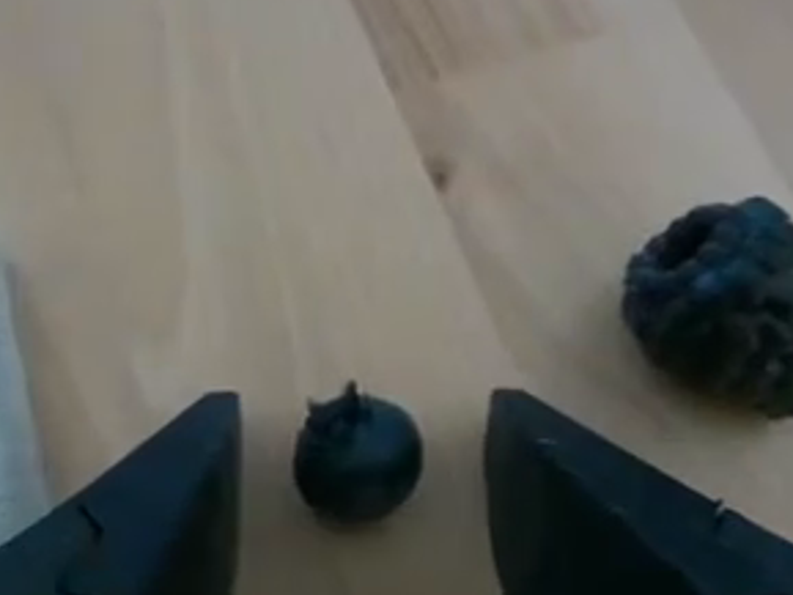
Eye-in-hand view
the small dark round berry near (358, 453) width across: 0.015 metres
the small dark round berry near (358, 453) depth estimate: 0.103 metres
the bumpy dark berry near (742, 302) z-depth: 0.102 metres
